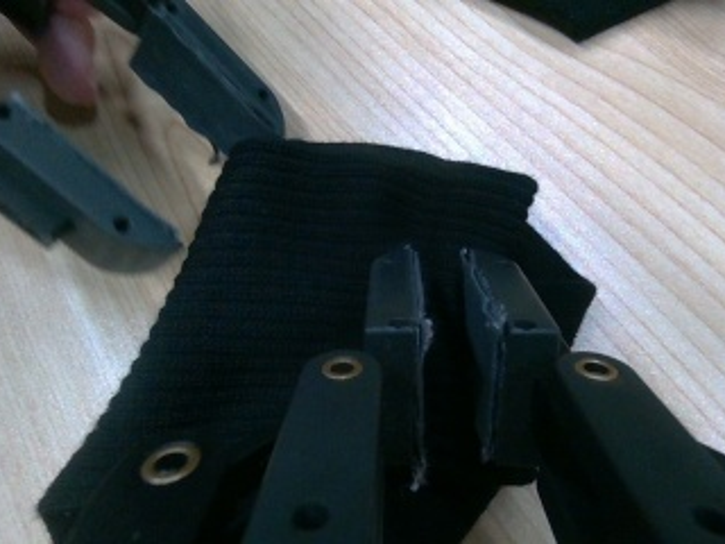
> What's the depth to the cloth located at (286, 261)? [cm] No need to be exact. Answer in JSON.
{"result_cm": 10}
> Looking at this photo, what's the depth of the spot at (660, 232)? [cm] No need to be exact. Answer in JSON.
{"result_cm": 12}
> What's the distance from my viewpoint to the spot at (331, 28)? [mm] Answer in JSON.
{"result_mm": 161}
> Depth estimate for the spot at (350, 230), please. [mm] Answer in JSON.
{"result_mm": 99}
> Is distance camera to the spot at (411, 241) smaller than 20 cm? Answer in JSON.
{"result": true}
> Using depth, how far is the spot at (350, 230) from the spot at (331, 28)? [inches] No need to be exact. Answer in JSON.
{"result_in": 4}
